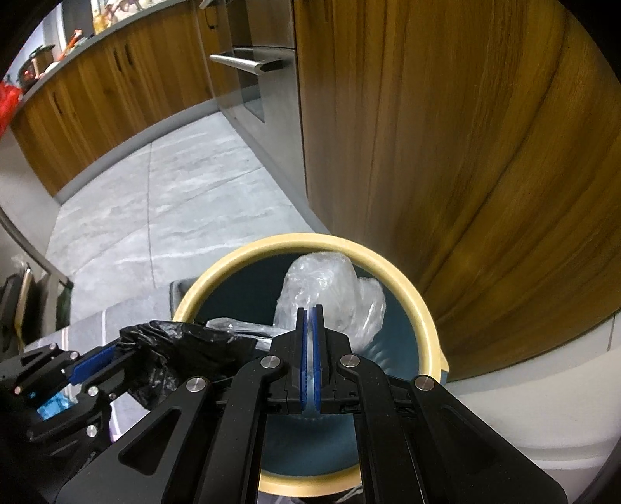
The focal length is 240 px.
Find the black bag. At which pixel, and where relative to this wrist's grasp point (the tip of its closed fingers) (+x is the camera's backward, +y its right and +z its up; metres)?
[167,337], offset (0.011, -0.088, -0.013)

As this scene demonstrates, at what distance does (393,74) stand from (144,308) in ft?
1.227

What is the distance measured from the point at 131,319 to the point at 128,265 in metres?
0.461

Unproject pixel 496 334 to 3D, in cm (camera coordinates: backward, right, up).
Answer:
(-16.9, 17.7, -7.5)

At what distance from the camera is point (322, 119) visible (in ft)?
0.958

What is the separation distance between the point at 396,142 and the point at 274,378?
0.216 m

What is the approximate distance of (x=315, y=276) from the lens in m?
0.135

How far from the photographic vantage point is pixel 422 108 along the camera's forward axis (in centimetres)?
15.0

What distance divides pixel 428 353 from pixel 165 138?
1.429 m

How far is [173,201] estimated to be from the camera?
70.4 centimetres

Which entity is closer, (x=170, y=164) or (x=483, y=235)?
(x=483, y=235)

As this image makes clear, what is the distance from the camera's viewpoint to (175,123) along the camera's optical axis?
1.027 metres

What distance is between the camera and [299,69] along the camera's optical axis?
0.265 m

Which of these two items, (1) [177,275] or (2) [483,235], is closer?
(2) [483,235]

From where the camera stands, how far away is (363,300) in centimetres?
14.1

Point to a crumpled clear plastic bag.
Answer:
[330,291]

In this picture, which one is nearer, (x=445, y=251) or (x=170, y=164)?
(x=445, y=251)

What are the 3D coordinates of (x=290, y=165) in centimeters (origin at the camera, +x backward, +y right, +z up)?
(-50.3, -4.7, 20.1)

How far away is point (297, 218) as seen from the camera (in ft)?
2.053
